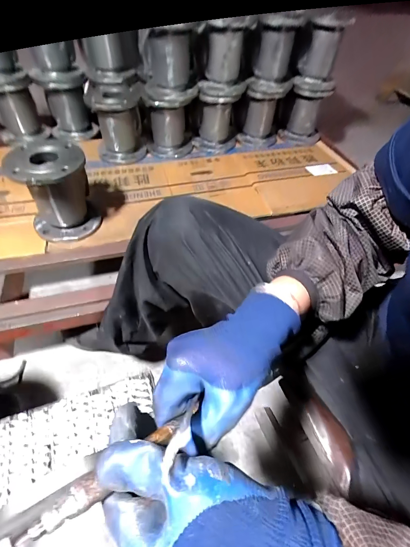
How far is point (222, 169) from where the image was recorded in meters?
1.056

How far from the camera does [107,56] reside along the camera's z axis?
1.359m

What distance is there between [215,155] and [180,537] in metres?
1.151

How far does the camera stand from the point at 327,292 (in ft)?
0.894

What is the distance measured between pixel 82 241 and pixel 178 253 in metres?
0.514

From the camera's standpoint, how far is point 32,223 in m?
0.784

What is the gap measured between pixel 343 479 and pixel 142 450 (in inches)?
13.20

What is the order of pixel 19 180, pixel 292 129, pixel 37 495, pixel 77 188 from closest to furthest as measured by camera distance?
pixel 37 495 → pixel 19 180 → pixel 77 188 → pixel 292 129

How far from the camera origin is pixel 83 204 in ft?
2.717

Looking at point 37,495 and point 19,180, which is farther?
point 19,180

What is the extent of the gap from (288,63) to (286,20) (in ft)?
0.431

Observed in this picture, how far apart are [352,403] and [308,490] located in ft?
1.284

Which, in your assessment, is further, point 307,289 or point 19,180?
point 19,180

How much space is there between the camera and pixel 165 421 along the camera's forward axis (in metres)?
0.224

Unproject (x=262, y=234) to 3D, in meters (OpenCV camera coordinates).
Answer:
(0.083, -0.056, 0.408)

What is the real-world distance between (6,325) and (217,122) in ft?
3.140

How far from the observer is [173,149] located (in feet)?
3.564

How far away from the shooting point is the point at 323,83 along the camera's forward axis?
1.003m

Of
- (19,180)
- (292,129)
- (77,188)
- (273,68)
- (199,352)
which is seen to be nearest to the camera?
(199,352)

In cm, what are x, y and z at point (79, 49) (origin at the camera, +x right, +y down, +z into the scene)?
(-58.4, -103.5, 131.7)

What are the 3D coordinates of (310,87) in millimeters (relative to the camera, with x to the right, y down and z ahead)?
(374, -657, 1006)

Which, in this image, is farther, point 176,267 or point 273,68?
point 273,68

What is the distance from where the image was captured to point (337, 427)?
39.4 centimetres
